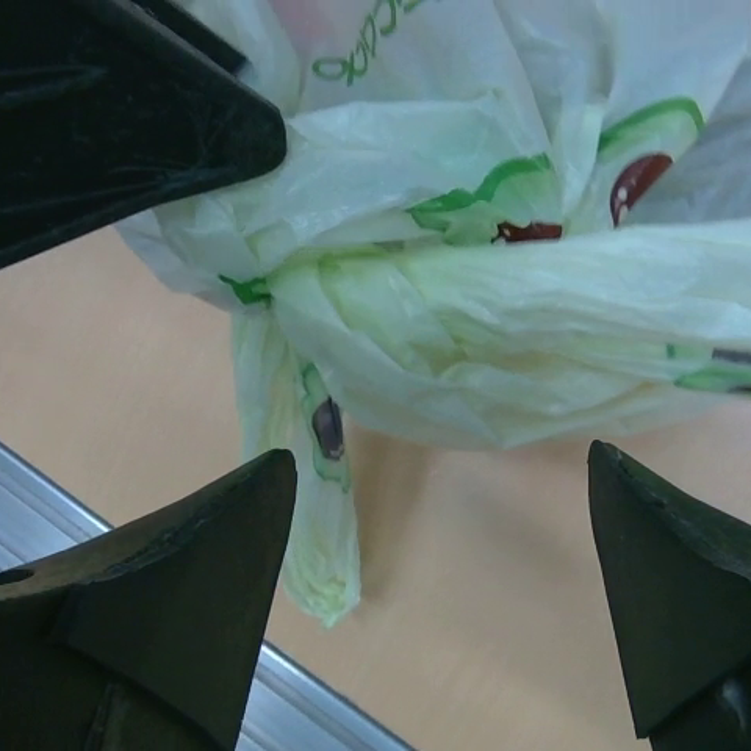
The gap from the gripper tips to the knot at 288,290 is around 5.4 centimetres.
